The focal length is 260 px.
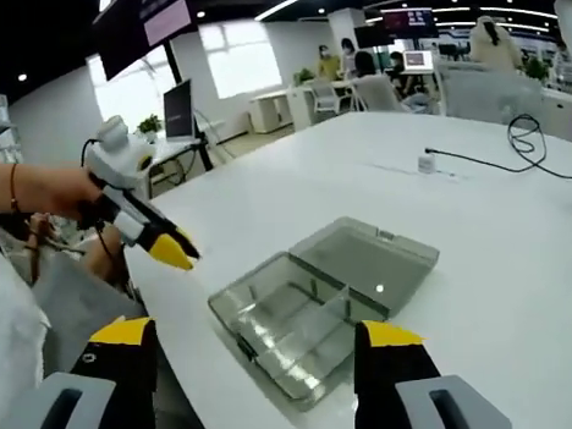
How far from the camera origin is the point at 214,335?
0.932 feet

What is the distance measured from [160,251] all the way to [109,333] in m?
0.15

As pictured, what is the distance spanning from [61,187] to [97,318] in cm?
16.9

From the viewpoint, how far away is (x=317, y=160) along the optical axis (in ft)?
2.41

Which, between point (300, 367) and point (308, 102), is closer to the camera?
point (300, 367)

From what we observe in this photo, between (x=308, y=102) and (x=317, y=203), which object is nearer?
(x=317, y=203)

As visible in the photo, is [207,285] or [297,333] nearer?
[297,333]

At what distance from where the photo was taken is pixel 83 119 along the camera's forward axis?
3.47 metres

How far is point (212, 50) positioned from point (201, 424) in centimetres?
583.4

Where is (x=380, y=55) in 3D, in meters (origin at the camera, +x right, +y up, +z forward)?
(1.504, 2.363, 3.189)

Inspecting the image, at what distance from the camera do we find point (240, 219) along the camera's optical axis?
531 mm

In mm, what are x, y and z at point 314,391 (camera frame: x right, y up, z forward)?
(26, -138, 168)

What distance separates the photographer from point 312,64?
5852 mm

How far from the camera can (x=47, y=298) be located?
0.598 ft

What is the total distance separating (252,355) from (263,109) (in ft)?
16.60

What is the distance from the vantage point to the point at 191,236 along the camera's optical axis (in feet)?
1.67

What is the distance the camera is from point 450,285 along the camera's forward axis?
26.4 centimetres

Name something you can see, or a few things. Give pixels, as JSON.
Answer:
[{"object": "box", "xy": [286, 326]}]
